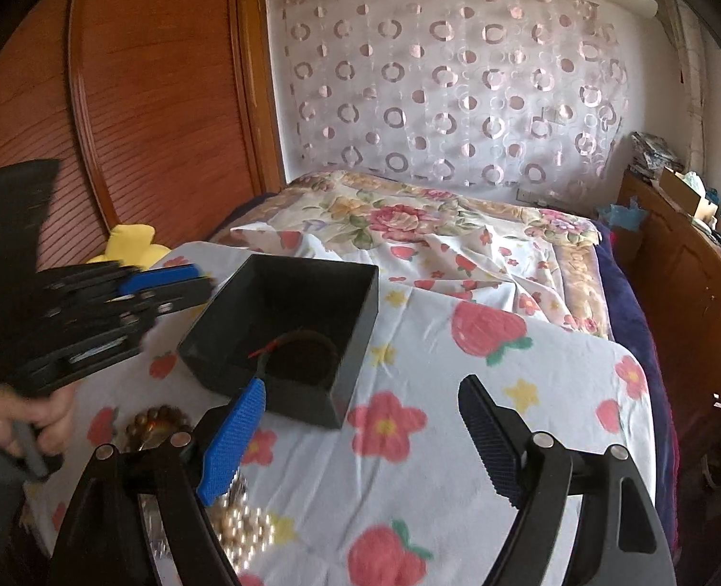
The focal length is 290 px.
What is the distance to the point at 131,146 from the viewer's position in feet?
1.982

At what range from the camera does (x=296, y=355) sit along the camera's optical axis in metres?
0.244

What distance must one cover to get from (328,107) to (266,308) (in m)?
1.970

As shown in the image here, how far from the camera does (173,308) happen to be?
0.148 metres

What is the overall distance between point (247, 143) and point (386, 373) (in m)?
1.229

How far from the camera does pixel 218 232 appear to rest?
3.105 ft

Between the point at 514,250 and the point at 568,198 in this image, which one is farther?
the point at 568,198

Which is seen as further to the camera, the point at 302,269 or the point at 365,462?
the point at 302,269

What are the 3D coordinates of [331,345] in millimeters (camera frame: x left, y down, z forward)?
(25, 45, 248)

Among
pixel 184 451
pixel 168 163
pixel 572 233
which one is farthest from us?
pixel 572 233

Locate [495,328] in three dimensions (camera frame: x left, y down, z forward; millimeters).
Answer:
(-129, 33, 259)

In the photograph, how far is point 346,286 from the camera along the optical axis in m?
0.258

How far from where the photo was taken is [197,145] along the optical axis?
85.6 cm

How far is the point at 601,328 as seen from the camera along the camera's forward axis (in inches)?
22.59

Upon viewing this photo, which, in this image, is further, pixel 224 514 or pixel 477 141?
pixel 477 141

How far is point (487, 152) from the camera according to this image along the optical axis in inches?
62.72

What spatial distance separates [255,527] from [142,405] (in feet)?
0.532

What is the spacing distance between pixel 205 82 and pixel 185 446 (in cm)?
120.3

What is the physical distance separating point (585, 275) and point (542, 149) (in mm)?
1164

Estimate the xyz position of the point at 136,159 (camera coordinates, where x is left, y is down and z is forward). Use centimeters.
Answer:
(68.8, -42.0, 64.1)

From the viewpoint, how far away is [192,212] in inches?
36.47

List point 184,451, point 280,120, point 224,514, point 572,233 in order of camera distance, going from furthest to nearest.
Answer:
point 280,120
point 572,233
point 224,514
point 184,451

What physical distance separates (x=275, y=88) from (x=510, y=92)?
1621 millimetres
